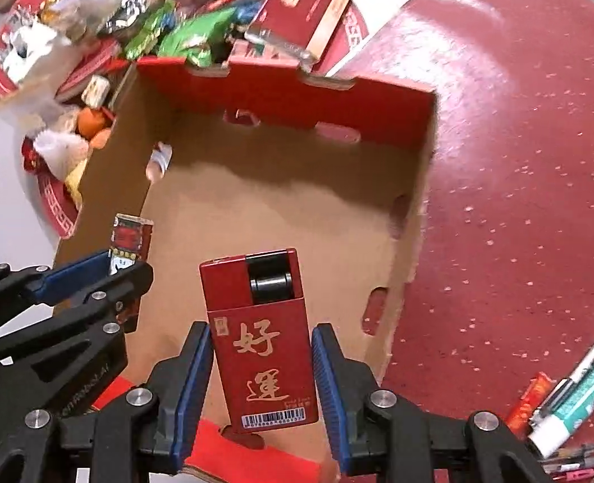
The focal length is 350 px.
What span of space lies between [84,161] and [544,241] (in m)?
0.673

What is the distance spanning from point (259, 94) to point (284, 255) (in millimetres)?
195

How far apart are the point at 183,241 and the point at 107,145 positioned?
114 millimetres

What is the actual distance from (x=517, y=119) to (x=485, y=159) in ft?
0.207

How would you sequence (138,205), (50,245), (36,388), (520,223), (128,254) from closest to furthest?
1. (36,388)
2. (128,254)
3. (520,223)
4. (138,205)
5. (50,245)

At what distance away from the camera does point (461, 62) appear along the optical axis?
0.297 metres

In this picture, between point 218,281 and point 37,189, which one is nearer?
point 218,281

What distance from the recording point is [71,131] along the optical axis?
56.7 cm

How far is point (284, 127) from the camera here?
12.25 inches

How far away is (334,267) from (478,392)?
167 mm

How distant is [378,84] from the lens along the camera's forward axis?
0.212 meters

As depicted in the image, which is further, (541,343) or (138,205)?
(138,205)

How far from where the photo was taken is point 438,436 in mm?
67

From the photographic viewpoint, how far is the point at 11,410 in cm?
7.0

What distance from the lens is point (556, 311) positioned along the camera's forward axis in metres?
0.241

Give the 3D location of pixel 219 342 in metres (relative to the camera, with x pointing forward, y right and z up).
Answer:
(0.115, -0.027, -0.035)

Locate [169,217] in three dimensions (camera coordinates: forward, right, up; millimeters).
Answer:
(318, -123, 24)

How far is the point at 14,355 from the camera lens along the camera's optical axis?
9.4cm

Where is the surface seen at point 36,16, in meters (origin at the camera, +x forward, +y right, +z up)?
(0.535, -0.622, 0.566)

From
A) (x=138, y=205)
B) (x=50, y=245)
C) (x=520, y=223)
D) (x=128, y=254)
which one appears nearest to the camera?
(x=128, y=254)

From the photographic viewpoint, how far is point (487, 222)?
26.9cm

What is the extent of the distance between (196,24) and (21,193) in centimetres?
122.4

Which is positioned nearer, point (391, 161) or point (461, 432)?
point (461, 432)
